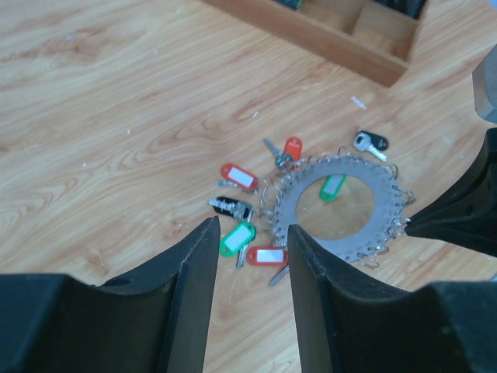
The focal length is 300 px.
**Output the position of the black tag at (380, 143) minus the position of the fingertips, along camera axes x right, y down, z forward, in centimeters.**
(18.0, -8.3, 27.4)

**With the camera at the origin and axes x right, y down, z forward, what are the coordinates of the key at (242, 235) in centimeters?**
(-1.2, 5.3, 35.2)

